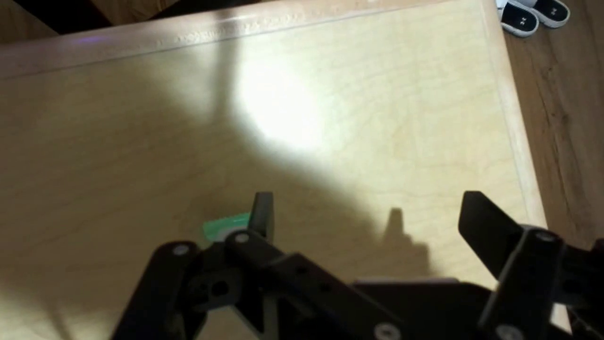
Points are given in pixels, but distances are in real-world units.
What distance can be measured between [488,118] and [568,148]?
3.807 feet

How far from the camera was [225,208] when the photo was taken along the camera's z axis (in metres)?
0.22

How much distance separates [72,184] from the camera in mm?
206

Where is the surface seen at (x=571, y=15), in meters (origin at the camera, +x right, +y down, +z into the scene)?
(0.901, -0.525, 1.170)

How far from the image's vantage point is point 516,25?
3.664 ft

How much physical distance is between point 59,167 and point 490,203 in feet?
0.76

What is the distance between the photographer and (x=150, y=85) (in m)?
0.21

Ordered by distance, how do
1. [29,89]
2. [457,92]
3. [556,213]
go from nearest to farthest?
[29,89], [457,92], [556,213]

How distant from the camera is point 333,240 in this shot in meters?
0.23

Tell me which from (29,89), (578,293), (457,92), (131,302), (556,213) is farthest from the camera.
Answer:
(556,213)

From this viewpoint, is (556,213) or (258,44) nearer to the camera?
(258,44)

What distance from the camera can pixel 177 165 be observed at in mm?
215

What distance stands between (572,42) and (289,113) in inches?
53.72

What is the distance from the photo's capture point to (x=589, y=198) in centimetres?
115.1

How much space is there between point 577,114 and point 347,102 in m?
1.28

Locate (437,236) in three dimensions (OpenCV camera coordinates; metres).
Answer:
(0.093, 0.046, 0.241)

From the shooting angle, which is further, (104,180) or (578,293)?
(104,180)

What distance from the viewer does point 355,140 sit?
0.23 m

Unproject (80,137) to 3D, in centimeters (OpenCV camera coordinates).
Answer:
(-13.4, -2.0, 20.8)

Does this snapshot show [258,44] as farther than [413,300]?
Yes

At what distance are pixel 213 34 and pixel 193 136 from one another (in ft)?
0.22

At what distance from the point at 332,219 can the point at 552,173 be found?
1.20 m

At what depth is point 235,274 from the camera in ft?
0.37
